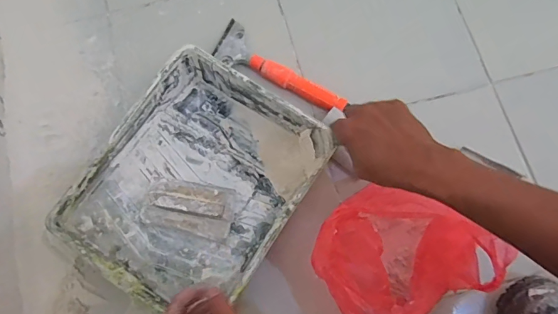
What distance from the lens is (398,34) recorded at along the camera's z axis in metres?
0.75

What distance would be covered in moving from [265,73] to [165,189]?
0.831 feet

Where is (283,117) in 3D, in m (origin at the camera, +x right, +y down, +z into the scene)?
(0.007, -0.061, 0.608)

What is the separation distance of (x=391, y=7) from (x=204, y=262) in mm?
563

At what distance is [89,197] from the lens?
563mm

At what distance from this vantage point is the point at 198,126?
2.056 feet

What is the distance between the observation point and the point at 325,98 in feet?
2.07

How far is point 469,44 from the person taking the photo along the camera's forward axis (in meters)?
0.69

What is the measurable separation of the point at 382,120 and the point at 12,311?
55.0cm

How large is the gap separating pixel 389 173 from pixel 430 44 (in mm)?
429

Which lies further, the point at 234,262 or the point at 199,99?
the point at 199,99

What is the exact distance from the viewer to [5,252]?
21.03 inches

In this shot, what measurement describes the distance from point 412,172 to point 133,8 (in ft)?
1.86

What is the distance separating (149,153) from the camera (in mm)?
589

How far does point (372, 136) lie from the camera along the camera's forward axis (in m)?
0.40

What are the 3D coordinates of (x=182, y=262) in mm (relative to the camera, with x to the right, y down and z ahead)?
(-137, 150, 542)

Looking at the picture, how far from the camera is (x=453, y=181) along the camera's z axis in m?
0.36

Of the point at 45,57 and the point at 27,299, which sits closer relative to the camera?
the point at 27,299

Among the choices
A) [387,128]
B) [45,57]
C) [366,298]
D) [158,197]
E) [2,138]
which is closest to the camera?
[387,128]

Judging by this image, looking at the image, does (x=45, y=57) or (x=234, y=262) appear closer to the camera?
(x=234, y=262)

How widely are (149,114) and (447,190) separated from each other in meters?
0.43

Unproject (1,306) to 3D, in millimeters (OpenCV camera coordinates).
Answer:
(-371, 201, 499)

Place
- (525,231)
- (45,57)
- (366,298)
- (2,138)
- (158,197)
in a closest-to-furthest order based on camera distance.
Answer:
1. (525,231)
2. (366,298)
3. (158,197)
4. (2,138)
5. (45,57)
